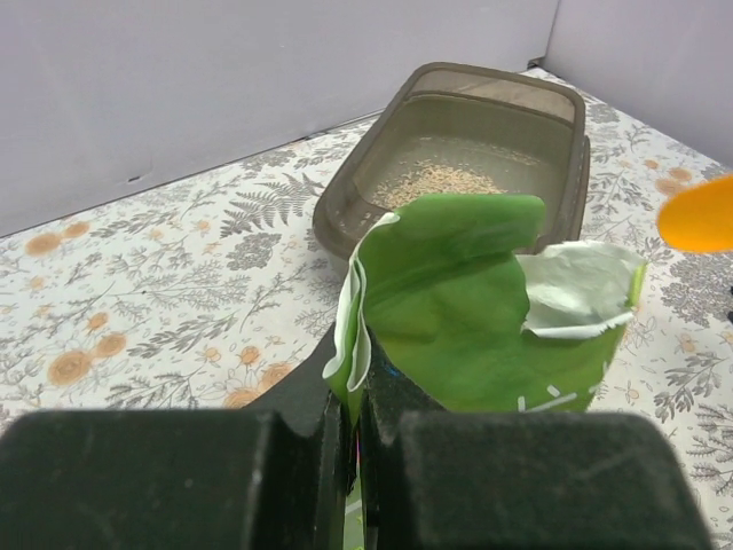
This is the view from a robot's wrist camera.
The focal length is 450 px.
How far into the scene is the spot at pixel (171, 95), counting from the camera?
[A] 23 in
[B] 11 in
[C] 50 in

[A] 23 in

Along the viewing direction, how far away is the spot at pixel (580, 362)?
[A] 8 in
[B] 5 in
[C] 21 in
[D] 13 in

[A] 8 in

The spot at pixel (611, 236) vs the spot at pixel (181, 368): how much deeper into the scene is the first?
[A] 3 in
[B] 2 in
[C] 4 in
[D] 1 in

[C] 4 in

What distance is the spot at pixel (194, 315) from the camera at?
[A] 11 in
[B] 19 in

[B] 19 in

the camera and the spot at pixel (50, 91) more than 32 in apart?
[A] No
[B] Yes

[A] No

